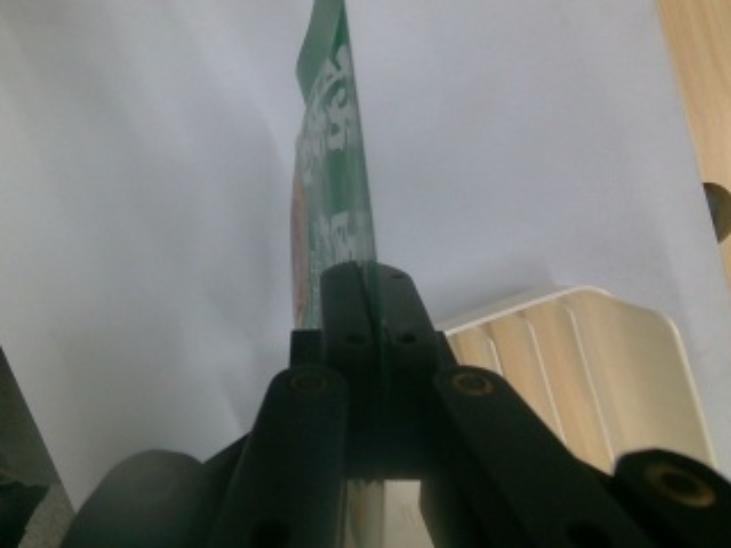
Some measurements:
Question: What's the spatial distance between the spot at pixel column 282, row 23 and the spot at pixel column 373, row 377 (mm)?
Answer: 297 millimetres

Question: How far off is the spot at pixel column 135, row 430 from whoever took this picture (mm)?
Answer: 331 millimetres

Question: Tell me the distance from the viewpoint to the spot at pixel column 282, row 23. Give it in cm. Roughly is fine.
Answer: 31 centimetres

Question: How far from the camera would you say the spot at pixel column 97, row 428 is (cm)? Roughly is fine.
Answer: 33 centimetres

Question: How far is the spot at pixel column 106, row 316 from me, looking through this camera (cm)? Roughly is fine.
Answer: 32 centimetres

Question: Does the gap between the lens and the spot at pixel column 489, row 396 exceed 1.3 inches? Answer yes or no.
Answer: yes

